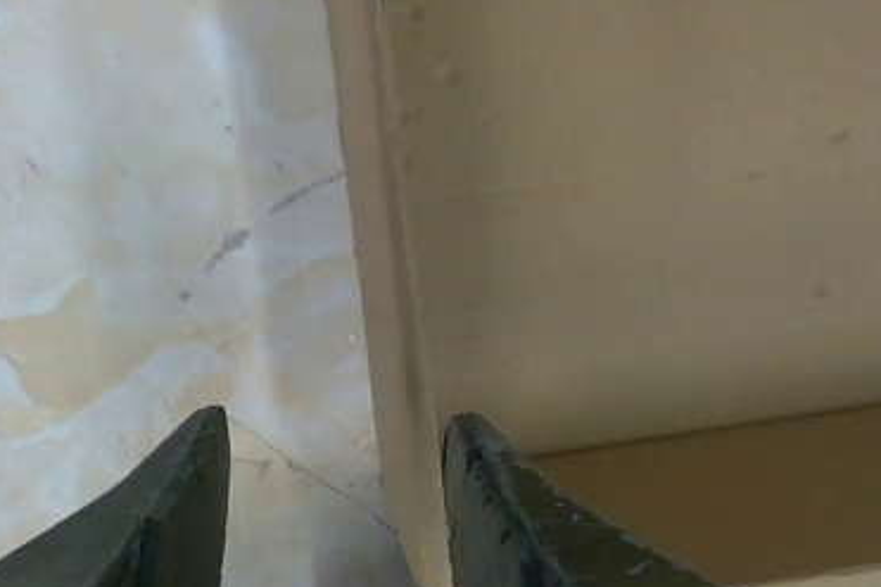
Laterally, the cardboard box near (713, 32) lies away from the gripper tips by 3.3 inches right.
As far as I can tell, the cardboard box near (713, 32) is 8.4 inches from the camera.
